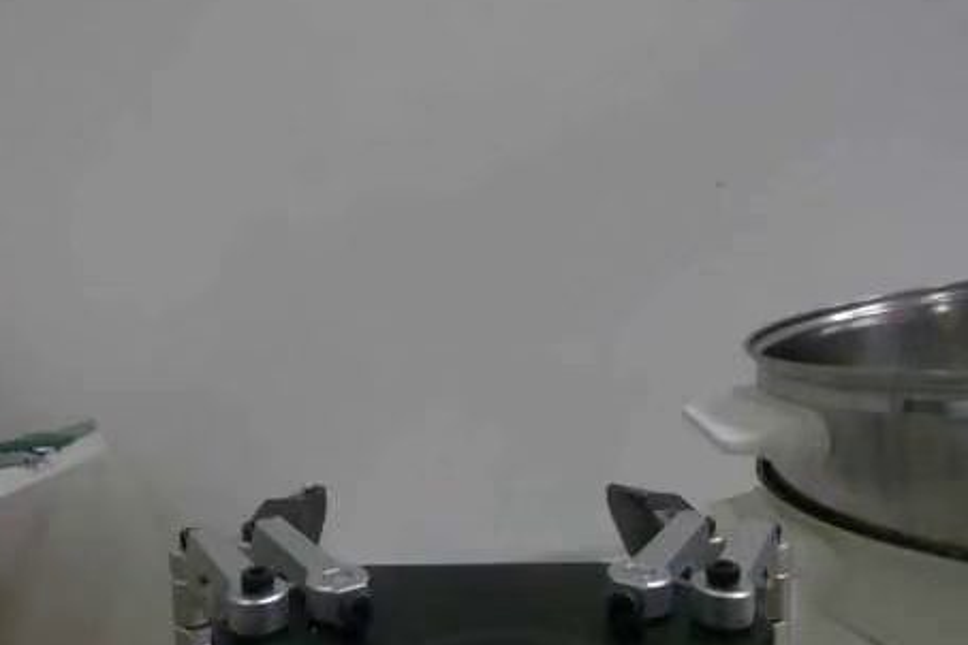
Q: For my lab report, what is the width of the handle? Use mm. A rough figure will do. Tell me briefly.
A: Maybe 63mm.
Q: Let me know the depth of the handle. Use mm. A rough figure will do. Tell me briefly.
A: Depth: 333mm.
